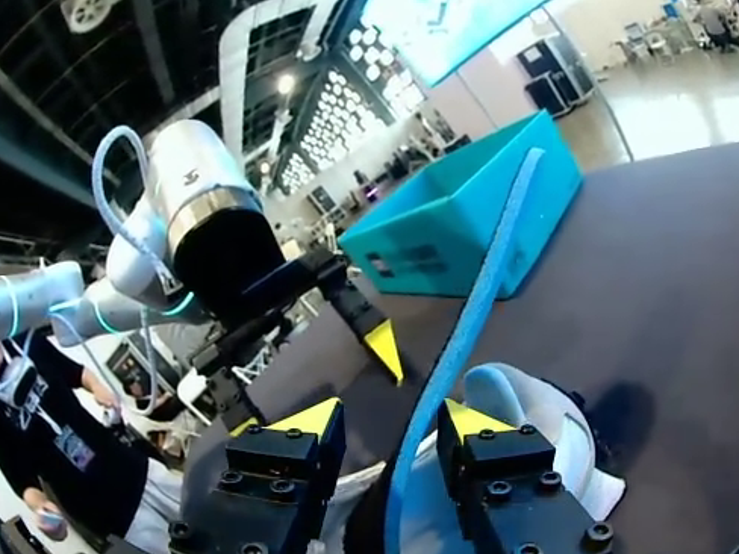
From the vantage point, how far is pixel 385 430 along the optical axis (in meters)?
0.312

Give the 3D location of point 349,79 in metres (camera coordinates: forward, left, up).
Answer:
(5.765, 0.493, 4.136)

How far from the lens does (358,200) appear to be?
6652 millimetres

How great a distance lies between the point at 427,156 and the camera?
601.4cm

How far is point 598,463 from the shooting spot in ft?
0.448

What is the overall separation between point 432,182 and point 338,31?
6.459m

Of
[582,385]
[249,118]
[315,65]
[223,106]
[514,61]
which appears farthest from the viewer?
[249,118]

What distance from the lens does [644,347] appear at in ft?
0.564

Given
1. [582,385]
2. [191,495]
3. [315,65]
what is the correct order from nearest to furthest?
[582,385]
[191,495]
[315,65]

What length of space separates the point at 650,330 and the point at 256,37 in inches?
249.12

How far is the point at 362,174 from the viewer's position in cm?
662.9

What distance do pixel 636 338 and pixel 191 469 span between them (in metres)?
0.830

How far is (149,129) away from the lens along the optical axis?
14.199ft

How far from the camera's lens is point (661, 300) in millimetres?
186

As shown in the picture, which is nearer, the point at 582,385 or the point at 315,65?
the point at 582,385

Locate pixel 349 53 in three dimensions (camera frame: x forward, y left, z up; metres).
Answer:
(5.361, 0.500, 4.562)

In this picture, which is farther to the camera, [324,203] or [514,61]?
[324,203]

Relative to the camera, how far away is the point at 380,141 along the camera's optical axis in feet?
20.640

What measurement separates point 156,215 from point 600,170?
0.652m

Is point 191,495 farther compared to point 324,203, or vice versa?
point 324,203

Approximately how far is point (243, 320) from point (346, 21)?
6.840m

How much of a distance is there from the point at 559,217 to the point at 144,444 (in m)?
3.923

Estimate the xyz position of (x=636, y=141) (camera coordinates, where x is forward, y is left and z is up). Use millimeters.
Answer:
(1873, -2313, 1228)
